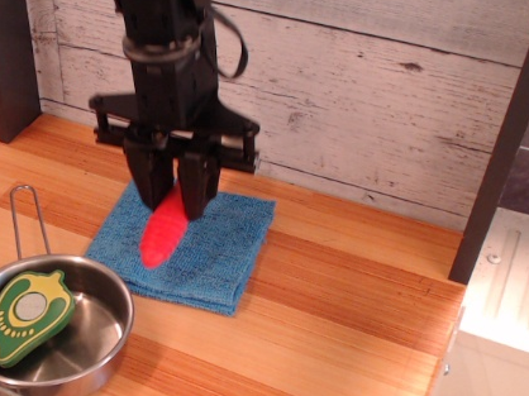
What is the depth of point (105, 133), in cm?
45.1
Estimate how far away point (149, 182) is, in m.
0.45
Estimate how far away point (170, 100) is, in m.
0.40
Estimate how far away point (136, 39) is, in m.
0.39
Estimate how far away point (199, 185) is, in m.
0.43
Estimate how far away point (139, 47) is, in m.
0.39
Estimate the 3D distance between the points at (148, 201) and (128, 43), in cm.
10.2
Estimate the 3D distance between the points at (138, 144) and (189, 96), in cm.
4.4
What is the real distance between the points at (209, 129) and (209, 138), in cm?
1.3
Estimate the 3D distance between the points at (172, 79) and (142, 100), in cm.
2.6
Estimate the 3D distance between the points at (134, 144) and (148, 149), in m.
0.009
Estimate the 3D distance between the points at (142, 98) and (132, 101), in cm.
2.7
